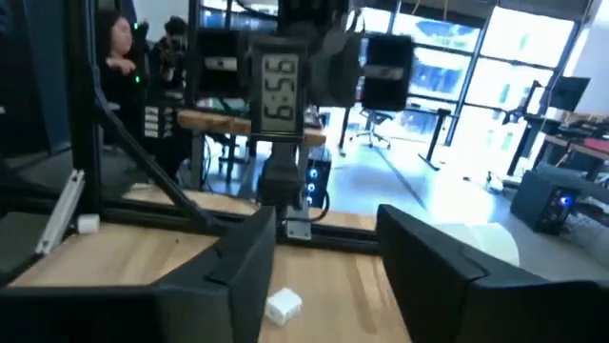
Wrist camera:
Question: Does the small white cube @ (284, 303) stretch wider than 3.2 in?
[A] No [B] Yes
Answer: [A] No

